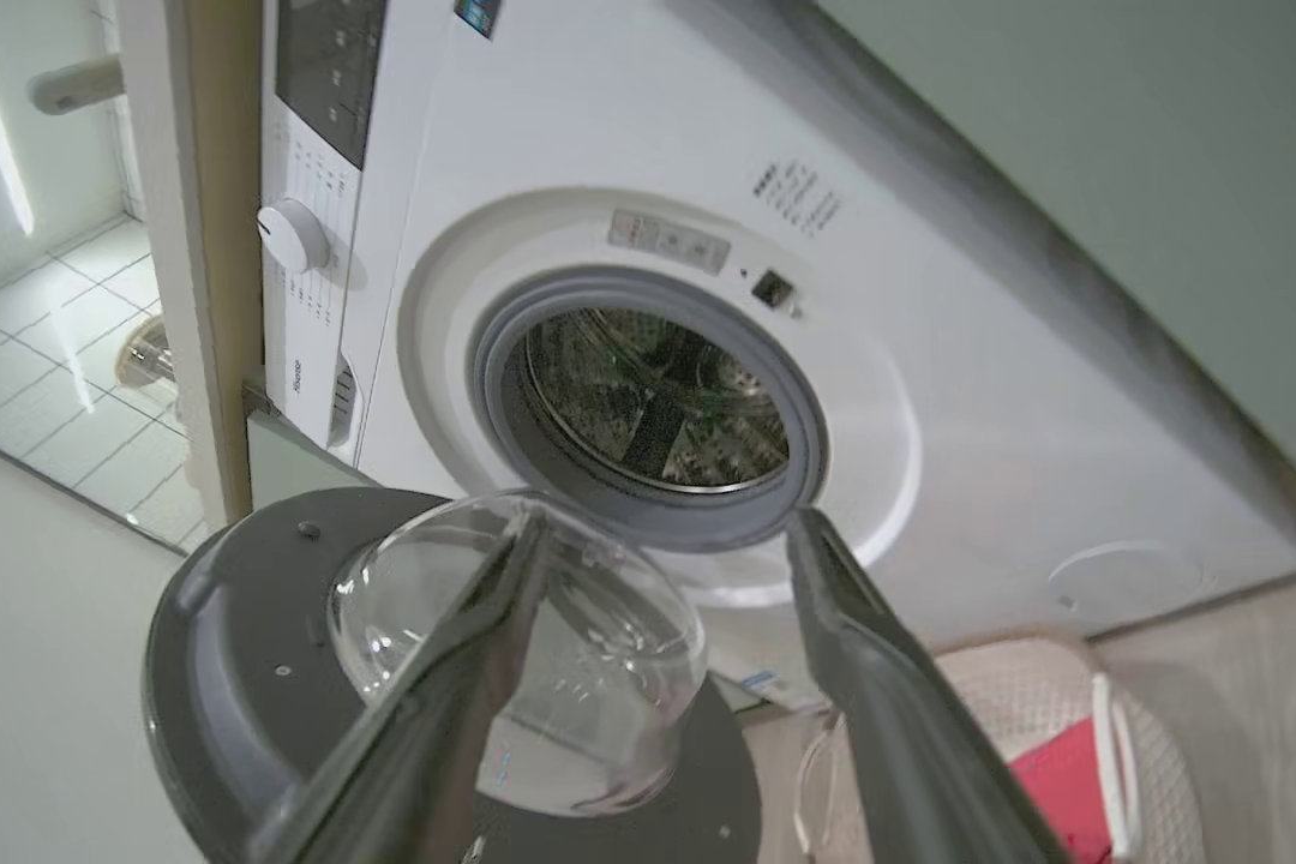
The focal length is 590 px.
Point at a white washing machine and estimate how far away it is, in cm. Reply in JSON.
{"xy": [672, 292], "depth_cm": 42.5}
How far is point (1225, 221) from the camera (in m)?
0.29
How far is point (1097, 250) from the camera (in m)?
0.32
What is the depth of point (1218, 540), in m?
0.43
